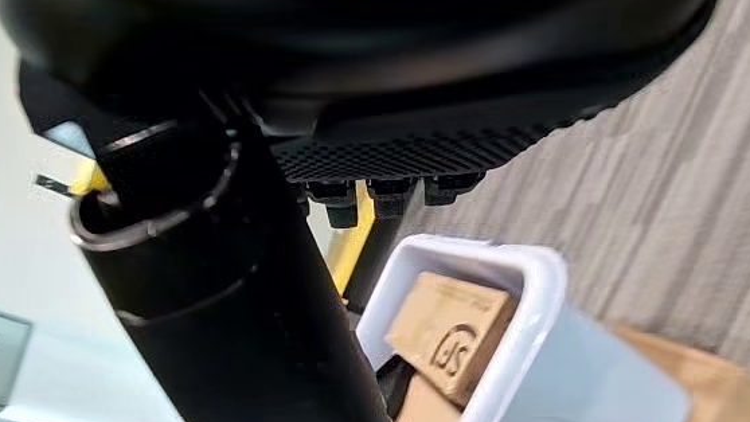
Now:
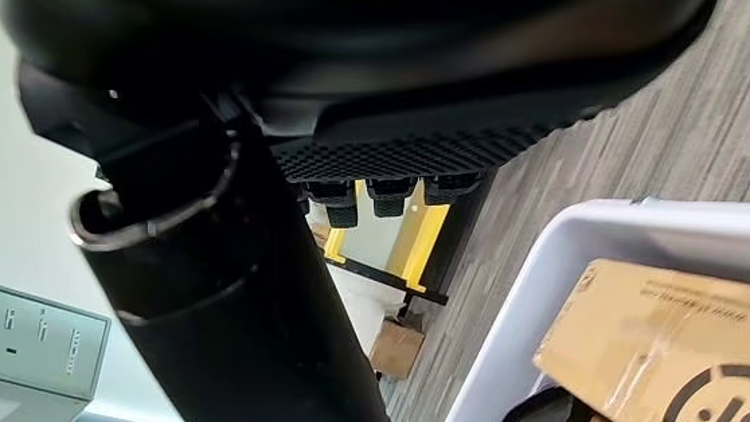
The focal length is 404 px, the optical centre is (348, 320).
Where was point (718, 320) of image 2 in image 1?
[458, 302]
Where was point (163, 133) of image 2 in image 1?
on the gripper
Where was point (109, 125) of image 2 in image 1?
on the gripper
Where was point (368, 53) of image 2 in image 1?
on the gripper
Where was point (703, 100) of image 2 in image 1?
[537, 165]
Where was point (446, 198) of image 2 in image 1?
on the gripper
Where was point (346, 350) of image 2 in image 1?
on the gripper
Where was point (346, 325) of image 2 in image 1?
on the gripper
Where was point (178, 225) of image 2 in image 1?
on the gripper
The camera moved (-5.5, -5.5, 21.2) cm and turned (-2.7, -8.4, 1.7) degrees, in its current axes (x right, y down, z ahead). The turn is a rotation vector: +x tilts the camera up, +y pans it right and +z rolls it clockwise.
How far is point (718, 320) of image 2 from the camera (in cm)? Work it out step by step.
In image 1: (458, 302)
Lens distortion: small
Without the rotation = (458, 302) rotated by (2.7, 8.4, -1.7) degrees = (524, 277)
Parallax in x = 524 - 718 = -194 px
Pixels from centre = 524 - 348 = 176 px
Depth = (focal length × move right - pixels from centre × move ahead) / parallax = (404 × (-5.5) - 176 × 21.2) / (-194) = (-2222 - 3731.2) / (-194) = -5953.2 / (-194) = 30.7 cm
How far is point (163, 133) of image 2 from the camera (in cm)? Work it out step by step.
In image 1: it moves with the camera, so can't triangulate
Depth ≈ 4.6 cm
